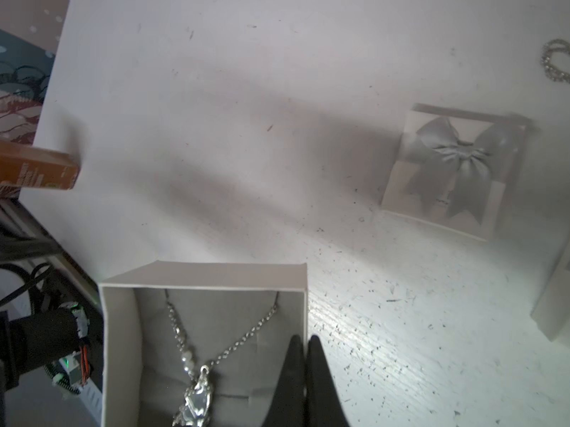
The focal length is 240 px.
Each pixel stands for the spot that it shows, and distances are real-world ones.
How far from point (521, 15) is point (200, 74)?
11.70 inches

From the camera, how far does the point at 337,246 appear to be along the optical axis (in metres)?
0.213

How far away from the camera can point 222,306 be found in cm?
10.1

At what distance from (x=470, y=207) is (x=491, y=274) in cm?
5.4

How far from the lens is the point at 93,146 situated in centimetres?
37.5

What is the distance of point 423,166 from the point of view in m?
0.163

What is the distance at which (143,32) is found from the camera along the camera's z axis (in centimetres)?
33.0

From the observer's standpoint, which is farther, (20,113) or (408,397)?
(20,113)

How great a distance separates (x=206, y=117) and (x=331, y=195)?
0.171 meters

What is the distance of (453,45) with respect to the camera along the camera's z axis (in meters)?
0.174

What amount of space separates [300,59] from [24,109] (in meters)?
0.541

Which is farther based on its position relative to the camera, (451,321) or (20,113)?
(20,113)

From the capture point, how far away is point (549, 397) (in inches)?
5.84

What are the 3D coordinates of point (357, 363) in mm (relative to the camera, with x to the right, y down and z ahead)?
(64, 121, 205)

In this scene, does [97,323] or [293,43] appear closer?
[293,43]

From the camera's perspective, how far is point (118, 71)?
0.351m

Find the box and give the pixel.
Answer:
[202, 275]

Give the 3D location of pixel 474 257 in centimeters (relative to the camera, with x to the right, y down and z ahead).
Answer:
(14.2, 3.1, 16.8)
